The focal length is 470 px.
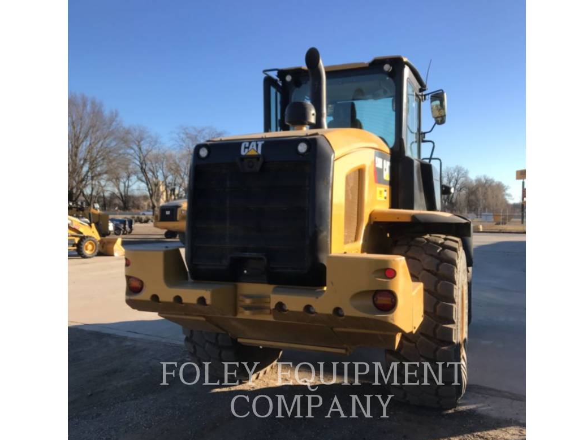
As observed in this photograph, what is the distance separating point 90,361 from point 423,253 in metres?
3.77

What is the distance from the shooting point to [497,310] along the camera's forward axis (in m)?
7.32

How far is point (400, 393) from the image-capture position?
11.8 ft

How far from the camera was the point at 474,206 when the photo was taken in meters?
62.4

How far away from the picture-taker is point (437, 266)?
3.37 meters

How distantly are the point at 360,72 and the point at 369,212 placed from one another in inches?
63.6

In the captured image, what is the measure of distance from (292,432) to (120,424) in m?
1.33

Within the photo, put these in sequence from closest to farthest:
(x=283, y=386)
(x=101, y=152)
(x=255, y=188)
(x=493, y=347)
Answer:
(x=255, y=188)
(x=283, y=386)
(x=493, y=347)
(x=101, y=152)

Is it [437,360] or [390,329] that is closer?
[390,329]

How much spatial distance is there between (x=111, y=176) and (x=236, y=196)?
43.6m

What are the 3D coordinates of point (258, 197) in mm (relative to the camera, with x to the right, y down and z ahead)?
(-233, -149, 3083)

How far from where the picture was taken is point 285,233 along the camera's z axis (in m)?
2.99

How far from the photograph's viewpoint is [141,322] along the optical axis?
6771 millimetres

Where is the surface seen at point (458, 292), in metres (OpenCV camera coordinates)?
(1.21, 0.53, 3.41)

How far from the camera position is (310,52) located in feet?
11.7

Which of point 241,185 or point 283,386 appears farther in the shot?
point 283,386

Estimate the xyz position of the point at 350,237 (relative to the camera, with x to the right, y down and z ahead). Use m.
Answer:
(0.41, 0.12, 3.28)

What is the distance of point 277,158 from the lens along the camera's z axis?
3040mm

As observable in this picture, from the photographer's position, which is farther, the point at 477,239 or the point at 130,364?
the point at 477,239

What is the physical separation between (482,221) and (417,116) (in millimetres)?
42796

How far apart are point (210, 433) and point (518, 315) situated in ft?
17.7

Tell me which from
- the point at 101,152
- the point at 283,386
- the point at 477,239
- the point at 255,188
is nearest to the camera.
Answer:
the point at 255,188

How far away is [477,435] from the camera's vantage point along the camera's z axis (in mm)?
3262
